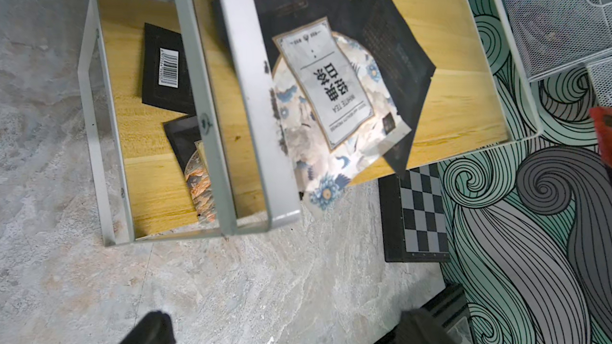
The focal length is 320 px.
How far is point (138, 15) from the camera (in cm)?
29.1
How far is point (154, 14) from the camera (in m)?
0.302
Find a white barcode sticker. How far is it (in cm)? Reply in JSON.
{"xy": [168, 78], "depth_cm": 29.0}
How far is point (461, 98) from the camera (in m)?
0.252
